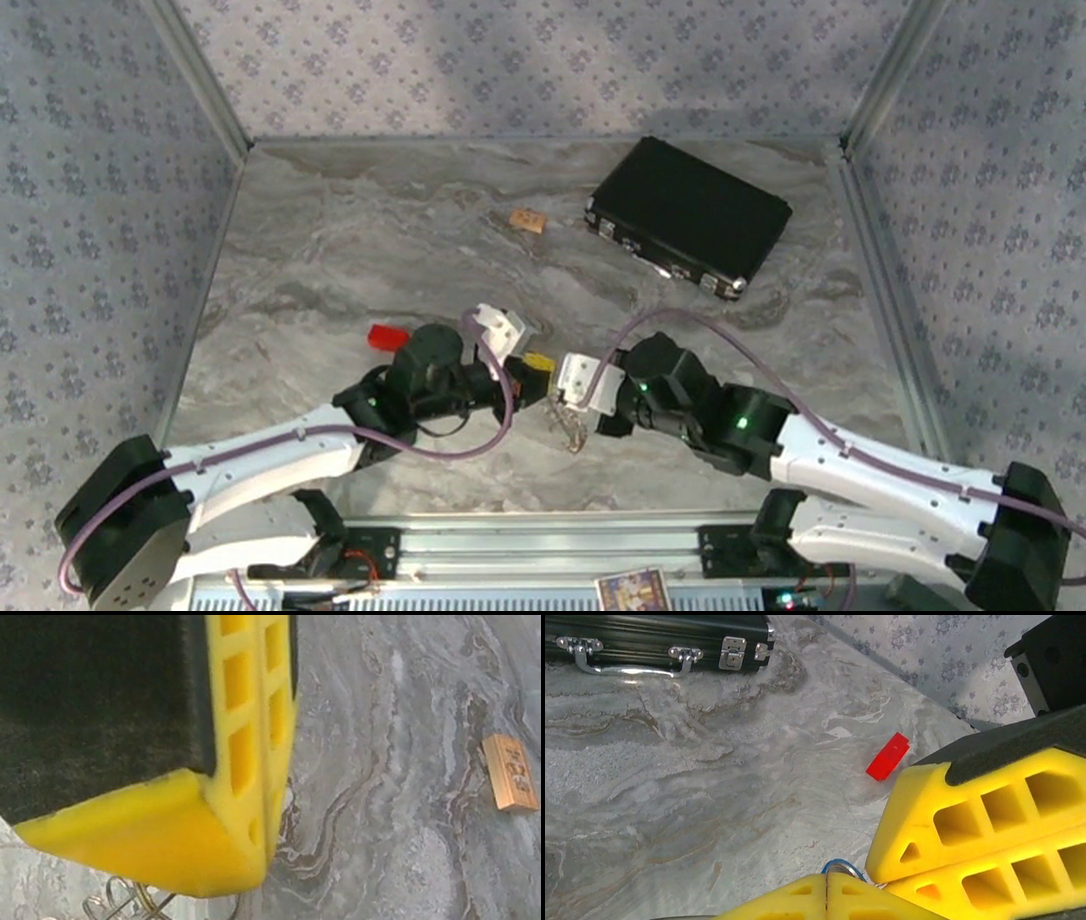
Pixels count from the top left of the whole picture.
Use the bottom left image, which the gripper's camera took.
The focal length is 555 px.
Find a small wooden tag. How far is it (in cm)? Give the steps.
Pixel: (509, 770)
Edge pixels: (500, 734), (519, 810)
Size in pixels = sqrt((519 - 500)^2 + (810 - 734)^2) = 78 px
Real size ≈ 6.2 cm
Depth = focal length * real size / size in pixels = 555 * 6.2 / 78 = 44.1 cm
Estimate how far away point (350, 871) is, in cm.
33.0
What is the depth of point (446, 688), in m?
0.45
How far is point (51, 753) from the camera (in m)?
0.08
